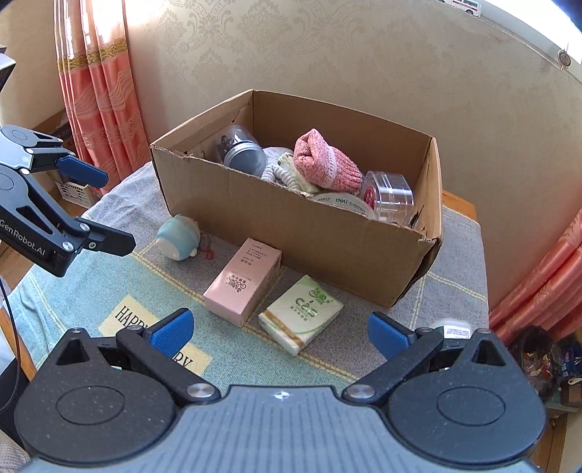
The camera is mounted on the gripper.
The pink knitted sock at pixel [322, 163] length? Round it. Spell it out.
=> Four inches.
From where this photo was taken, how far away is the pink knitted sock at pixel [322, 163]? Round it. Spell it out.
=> Eleven inches.
